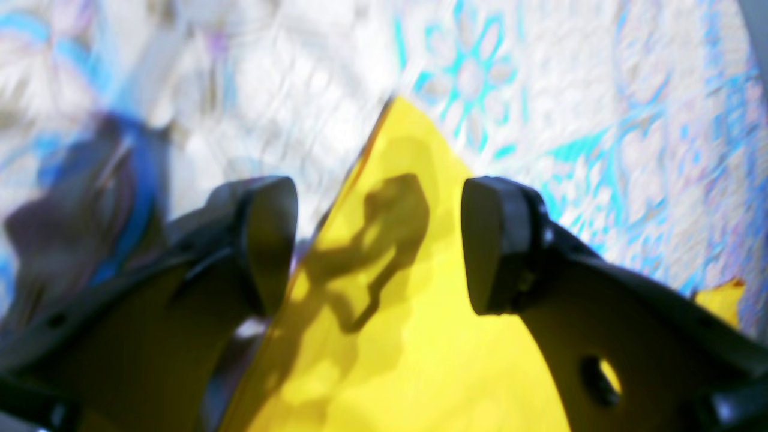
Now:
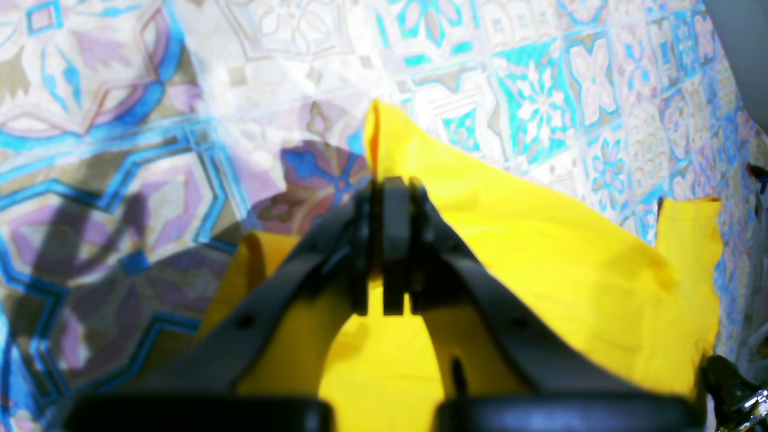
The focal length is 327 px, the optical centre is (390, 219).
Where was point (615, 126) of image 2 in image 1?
[661, 220]
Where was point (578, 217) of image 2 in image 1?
hidden
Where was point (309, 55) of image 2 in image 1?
[321, 186]
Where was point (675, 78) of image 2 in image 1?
[723, 154]
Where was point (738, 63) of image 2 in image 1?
out of view
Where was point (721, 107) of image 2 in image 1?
[757, 177]
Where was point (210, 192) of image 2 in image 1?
hidden
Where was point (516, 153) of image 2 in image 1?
hidden
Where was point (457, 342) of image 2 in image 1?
on the gripper
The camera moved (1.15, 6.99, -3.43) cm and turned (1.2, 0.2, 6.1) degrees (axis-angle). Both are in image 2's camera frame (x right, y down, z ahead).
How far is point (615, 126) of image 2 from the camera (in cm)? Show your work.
Same point in image 1: (661, 220)
Lens distortion: small
Corrected for the turn = (661, 220) rotated by (-1.2, -0.2, -6.1) degrees = (658, 198)
Shift in y = 198 - 126 = 72 px
Pixels from centre = 198 - 219 = -21 px
Depth = (focal length * move down - pixels from centre * move ahead) / shift = (327 * 6.99 - (-21) * (-3.43)) / 72 = (2285.73 - 72.03) / 72 = 2213.7 / 72 = 30.7 cm
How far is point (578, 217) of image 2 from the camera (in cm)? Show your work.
Same point in image 1: hidden, so can't triangulate
Depth by eye ~ 25.7 cm
